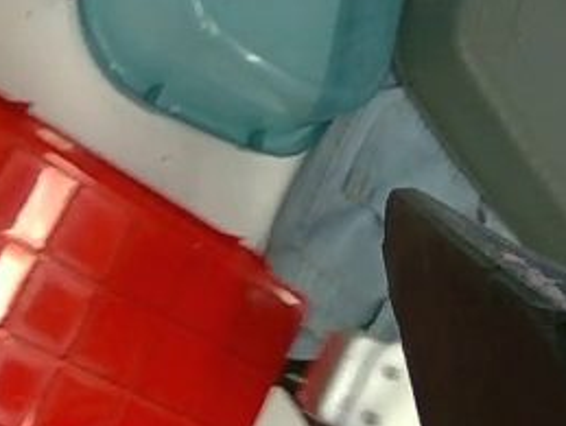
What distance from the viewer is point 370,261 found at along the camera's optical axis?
67.9 centimetres

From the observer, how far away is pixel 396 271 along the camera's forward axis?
0.148m

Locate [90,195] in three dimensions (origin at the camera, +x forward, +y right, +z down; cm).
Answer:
(41.8, -9.5, -0.8)

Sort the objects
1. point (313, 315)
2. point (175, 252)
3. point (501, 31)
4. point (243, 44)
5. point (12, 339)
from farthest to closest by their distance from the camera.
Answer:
point (501, 31) → point (313, 315) → point (243, 44) → point (175, 252) → point (12, 339)

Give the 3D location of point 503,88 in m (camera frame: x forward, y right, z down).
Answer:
(0.736, 0.181, -0.105)

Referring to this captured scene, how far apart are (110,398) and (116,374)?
1.2 centimetres

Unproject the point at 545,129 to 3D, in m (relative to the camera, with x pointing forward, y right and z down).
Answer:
(0.781, 0.225, -0.075)

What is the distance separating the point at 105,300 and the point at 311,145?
11.50 inches

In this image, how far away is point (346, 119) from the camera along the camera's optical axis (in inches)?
27.23

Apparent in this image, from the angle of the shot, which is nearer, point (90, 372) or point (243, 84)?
point (90, 372)

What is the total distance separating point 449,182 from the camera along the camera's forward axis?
2.507 ft

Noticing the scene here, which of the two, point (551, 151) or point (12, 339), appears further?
point (551, 151)

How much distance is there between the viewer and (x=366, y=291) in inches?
26.76

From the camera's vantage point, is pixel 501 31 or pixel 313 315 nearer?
pixel 313 315

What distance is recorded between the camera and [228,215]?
633mm

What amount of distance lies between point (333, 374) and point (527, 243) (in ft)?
1.699

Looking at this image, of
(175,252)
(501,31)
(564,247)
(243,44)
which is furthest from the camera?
(564,247)

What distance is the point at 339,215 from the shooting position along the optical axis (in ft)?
2.182

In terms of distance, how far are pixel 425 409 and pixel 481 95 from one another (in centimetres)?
61.3

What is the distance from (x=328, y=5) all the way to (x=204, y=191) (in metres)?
0.158

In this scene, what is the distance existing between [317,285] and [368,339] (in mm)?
280

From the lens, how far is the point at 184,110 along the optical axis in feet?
1.942

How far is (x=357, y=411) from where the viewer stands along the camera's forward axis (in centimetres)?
36.3
